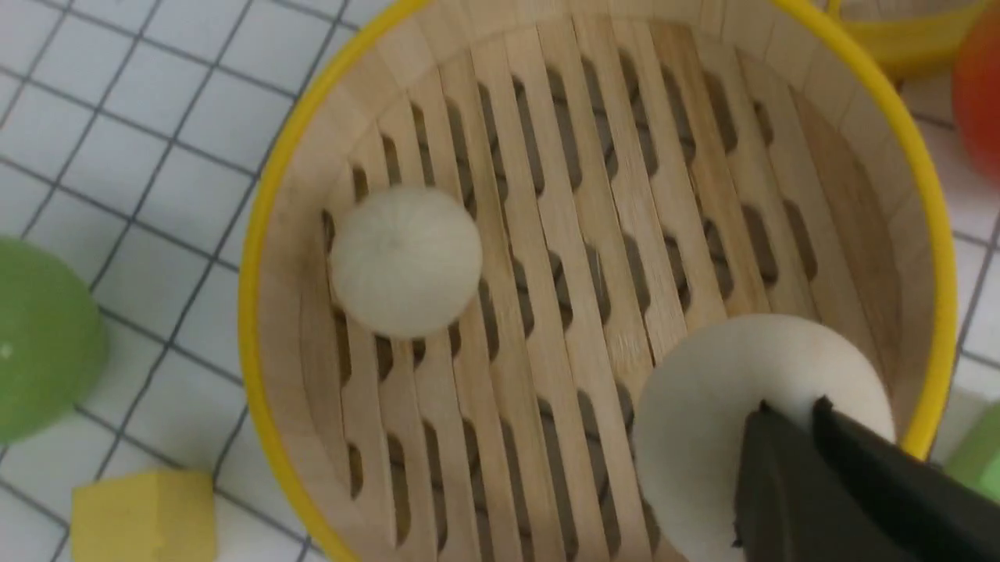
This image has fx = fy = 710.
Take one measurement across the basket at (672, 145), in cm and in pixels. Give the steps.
Real size ≈ 22.5 cm
Opposite edges: (241, 281), (955, 281)
Size in pixels = 955 − 241 = 714 px
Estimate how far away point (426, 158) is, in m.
0.292
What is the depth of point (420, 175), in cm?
28.5
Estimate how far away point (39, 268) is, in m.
0.289
